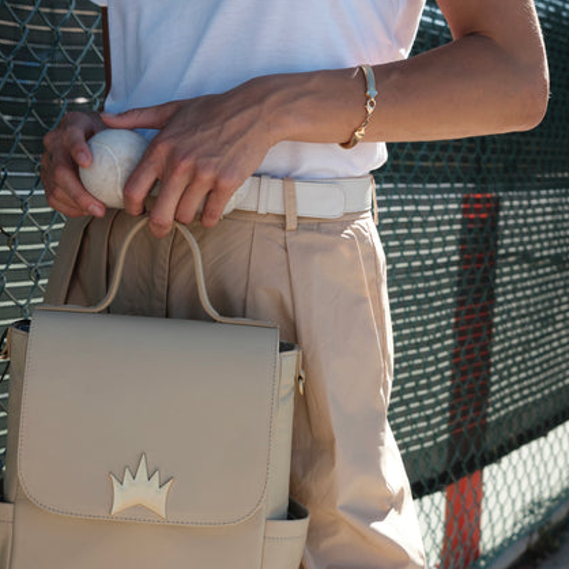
the beige backpack at pixel (142,511) range from camera = 1.2 m
measured depth of the gold bracelet at pixel (368,106) = 1.2 m
the spot at pixel (324,237) distance from viewpoint = 1.3 m
the spot at pixel (226,556) depth from viewpoint = 1.2 m
distance from the belt loop at pixel (290,203) to the beige backpack at pixel (142,511) = 0.3 m
the gold bracelet at pixel (368,106) to the spot at pixel (42,319) dist = 0.3 m
the spot at pixel (217,46) / the spot at pixel (226,556) distance = 0.4 m
